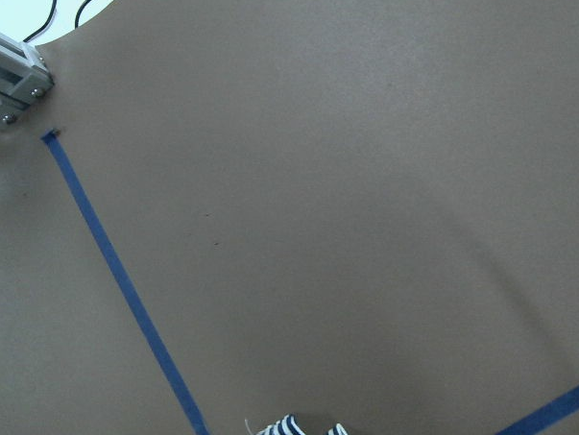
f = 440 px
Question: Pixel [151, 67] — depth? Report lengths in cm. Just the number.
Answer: 33.3

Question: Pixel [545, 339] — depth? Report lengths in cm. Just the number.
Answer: 23.6

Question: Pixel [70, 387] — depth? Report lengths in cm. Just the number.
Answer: 32.0

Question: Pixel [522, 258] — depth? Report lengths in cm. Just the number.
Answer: 24.4

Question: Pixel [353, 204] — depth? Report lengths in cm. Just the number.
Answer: 27.6

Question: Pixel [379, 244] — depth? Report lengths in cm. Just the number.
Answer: 26.8

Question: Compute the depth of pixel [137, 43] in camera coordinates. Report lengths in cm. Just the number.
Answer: 33.9

